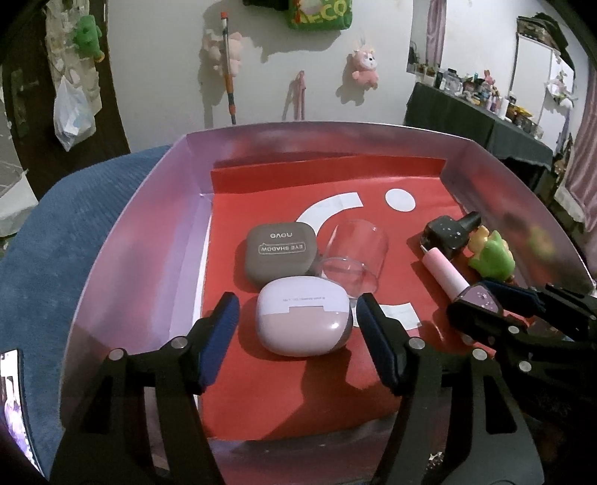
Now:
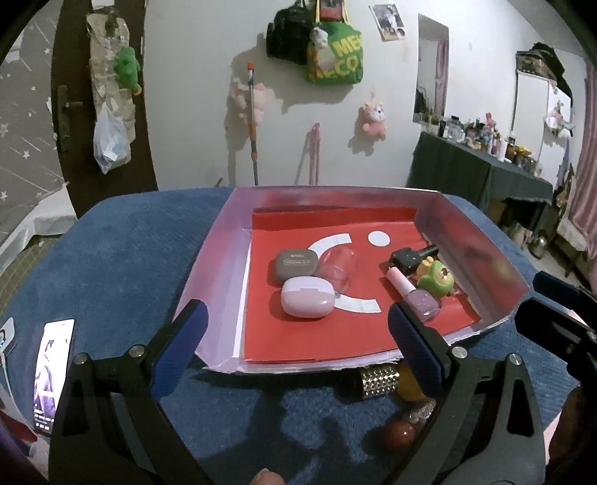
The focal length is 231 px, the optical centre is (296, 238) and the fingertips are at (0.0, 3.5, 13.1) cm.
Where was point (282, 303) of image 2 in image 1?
[259, 334]
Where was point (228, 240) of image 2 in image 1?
[177, 211]
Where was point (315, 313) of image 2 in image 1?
[318, 347]
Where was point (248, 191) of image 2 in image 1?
[205, 137]
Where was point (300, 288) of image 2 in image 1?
[289, 307]
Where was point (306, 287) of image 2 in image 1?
[301, 304]
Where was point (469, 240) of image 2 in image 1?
[508, 205]
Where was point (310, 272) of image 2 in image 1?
[304, 265]
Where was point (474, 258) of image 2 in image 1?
[511, 230]
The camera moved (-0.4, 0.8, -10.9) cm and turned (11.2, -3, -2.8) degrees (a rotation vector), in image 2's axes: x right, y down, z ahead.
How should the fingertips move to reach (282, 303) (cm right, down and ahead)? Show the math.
Same point in image 1: (259, 334)
Lens distortion: small
With the camera's turn undone = (259, 334) rotated by (-11.2, 3, 2.8) degrees = (262, 389)
Parallax in y = 389 - 303 = 86 px
Pixels from centre = 389 - 238 = 151 px
Depth = (focal length * move down - pixels from centre * move ahead) / parallax = (231 * 0.8 - 151 * (-10.9)) / 86 = (184.8 - (-1645.9)) / 86 = 1830.7 / 86 = 21.3 cm
Right of the camera ≈ -1.3 cm
Down from the camera ≈ 6.2 cm
Offset = (right, down, depth) - fingertips = (-1.3, 6.2, 21.3) - (0.0, 3.5, 13.1) = (-1.3, 2.7, 8.2) cm
Between the fingers? no
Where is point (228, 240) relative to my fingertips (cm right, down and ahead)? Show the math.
Same point in image 1: (177, 211)
Lens distortion: too large to triangulate
Estimated depth ≈ 26.2 cm
Right of the camera ≈ -7.9 cm
Down from the camera ≈ 0.2 cm
Offset = (right, down, depth) - fingertips = (-7.9, 0.2, 26.2) - (0.0, 3.5, 13.1) = (-7.9, -3.3, 13.1) cm
Between the fingers? no
